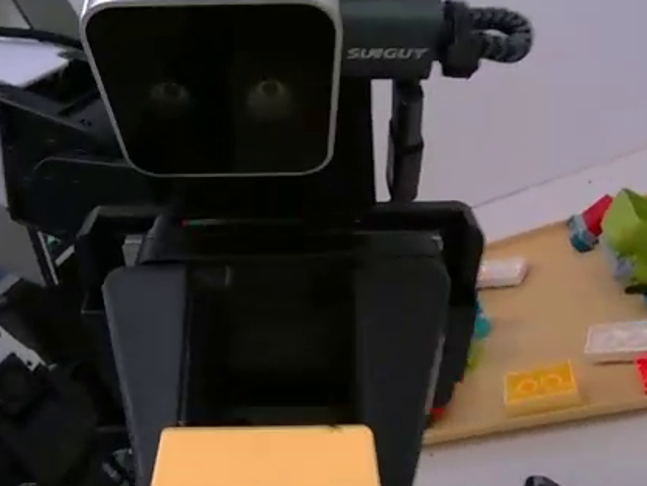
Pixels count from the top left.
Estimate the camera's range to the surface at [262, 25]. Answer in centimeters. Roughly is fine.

10

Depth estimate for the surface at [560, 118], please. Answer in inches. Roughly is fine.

28

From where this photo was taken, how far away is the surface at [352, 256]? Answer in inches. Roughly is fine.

5

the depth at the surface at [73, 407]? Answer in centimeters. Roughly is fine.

42

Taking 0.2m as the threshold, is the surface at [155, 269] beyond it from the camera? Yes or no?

no

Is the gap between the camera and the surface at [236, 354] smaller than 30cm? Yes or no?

yes

